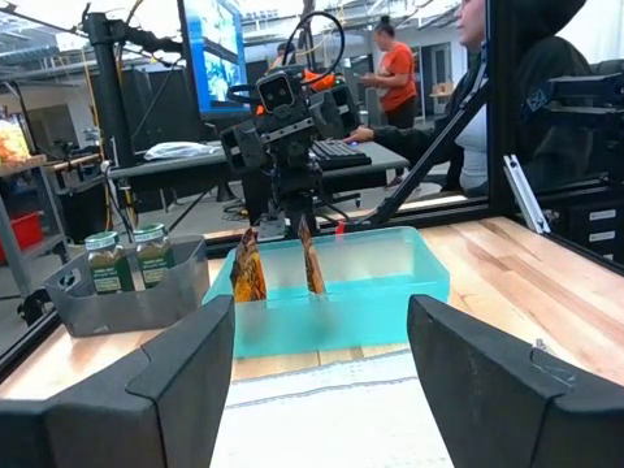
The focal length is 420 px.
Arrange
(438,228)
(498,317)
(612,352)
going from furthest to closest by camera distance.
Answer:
(438,228) > (498,317) > (612,352)

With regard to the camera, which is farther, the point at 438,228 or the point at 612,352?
the point at 438,228

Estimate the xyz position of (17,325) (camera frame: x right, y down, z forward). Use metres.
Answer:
(-1.914, 0.596, 2.591)

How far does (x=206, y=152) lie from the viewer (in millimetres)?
1155

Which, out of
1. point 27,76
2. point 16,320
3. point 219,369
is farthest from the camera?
point 27,76

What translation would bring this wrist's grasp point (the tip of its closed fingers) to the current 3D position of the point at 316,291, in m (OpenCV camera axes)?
(0.001, 0.040, 0.331)

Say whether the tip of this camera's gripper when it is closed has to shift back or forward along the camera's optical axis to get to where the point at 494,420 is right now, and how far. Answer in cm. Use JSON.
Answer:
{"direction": "back", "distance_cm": 3.8}

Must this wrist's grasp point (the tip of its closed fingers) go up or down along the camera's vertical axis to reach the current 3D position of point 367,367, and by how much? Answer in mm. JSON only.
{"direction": "down", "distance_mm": 106}

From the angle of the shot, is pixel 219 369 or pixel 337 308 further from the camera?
pixel 337 308

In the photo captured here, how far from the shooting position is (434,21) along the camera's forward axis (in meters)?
4.616

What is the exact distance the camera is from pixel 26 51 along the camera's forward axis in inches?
179.86

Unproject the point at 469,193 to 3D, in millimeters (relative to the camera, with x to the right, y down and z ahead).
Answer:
(304, -79, 836)

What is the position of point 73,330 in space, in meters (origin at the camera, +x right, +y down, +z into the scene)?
(-0.312, 0.127, 0.528)

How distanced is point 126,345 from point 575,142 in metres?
0.810

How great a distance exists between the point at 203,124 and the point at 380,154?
49.0 centimetres

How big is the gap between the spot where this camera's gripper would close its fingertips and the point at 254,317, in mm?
327

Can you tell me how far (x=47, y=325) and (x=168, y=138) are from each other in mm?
902

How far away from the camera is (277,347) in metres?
0.438

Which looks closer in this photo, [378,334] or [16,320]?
[378,334]

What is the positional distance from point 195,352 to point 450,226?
73.8 cm

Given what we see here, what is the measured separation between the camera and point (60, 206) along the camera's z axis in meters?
3.319

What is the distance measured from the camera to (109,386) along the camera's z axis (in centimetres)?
5.9

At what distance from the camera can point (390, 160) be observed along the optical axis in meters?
1.117

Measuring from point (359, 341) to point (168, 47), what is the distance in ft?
3.697

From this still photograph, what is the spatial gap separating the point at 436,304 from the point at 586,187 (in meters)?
0.854

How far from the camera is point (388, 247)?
1.938ft

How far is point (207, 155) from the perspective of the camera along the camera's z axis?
1.118m
